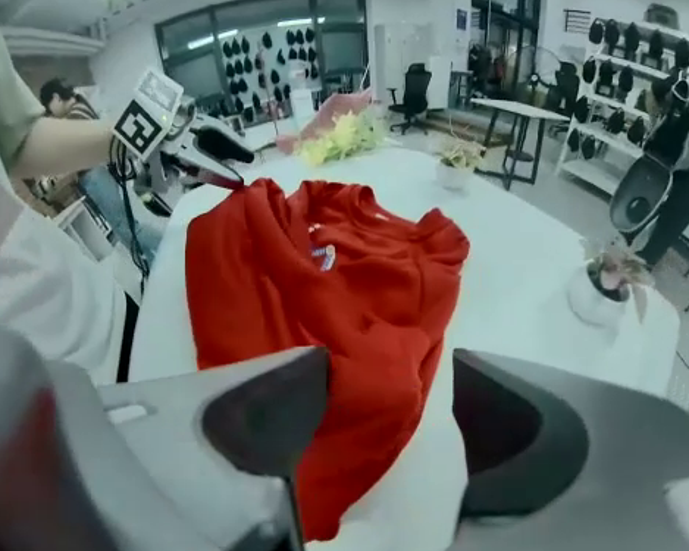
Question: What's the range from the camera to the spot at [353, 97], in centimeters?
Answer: 122.5

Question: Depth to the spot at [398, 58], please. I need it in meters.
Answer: 2.582

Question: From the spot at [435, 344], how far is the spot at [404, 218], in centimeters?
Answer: 19.4

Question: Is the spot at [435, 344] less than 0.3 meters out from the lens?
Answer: Yes

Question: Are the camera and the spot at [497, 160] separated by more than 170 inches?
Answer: No

